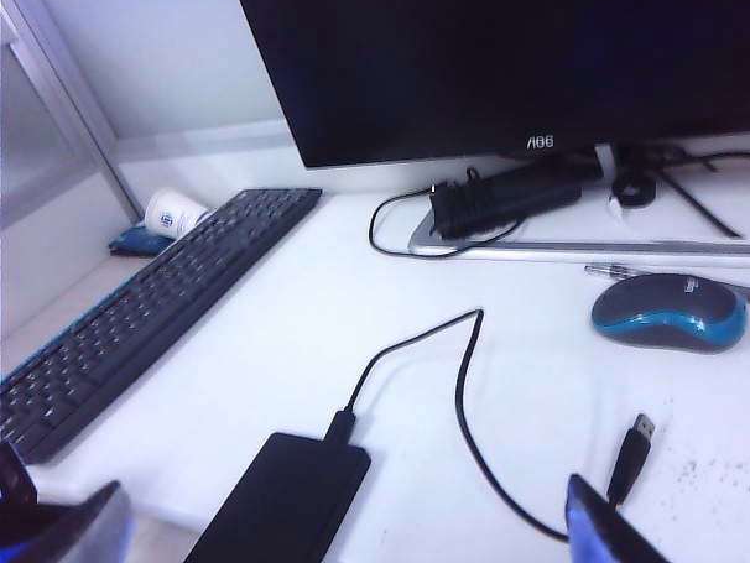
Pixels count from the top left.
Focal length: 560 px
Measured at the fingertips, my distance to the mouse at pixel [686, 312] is thirty-three centimetres.
